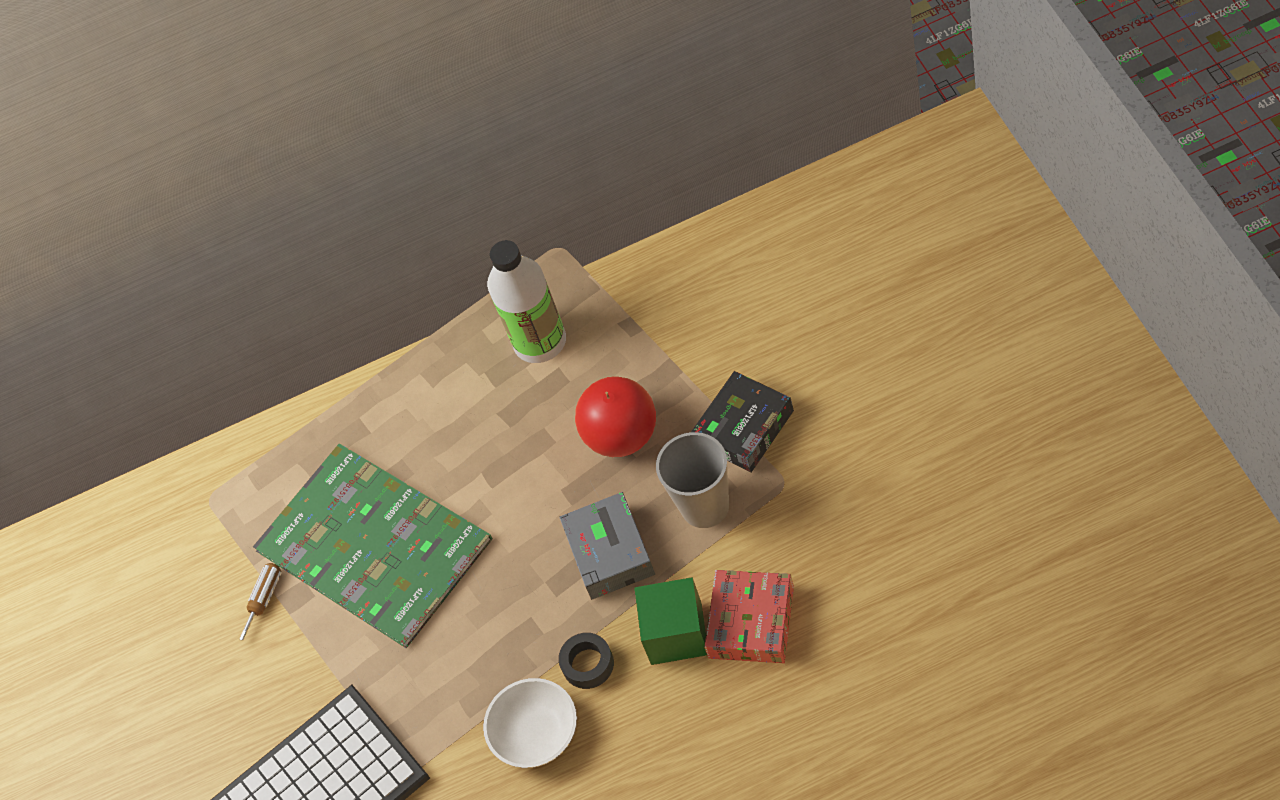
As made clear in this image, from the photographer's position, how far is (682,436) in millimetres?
2105

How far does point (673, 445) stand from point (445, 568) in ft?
0.882

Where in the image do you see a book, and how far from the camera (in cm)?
(373, 544), 219.7 cm

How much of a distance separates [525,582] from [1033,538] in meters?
0.506

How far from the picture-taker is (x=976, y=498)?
6.942 feet

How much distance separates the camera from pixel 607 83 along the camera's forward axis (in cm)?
247.6

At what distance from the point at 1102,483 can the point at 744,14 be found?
729 mm

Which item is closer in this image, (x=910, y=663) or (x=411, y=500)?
(x=910, y=663)

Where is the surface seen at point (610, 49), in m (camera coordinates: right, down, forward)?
(-0.034, -0.399, 2.433)

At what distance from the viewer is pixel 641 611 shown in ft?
6.736

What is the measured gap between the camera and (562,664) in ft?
6.827

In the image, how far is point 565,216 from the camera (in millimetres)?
2637

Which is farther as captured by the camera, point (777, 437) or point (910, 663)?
point (777, 437)

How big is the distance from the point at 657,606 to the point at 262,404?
82.9 centimetres

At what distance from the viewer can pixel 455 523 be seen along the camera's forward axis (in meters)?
2.192

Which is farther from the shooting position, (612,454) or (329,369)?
(329,369)

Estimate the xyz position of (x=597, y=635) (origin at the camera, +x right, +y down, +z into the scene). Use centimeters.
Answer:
(-4.2, 23.0, 209.0)

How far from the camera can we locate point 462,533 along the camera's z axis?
86.01 inches

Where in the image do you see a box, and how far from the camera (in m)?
[745, 419], 2.174 m
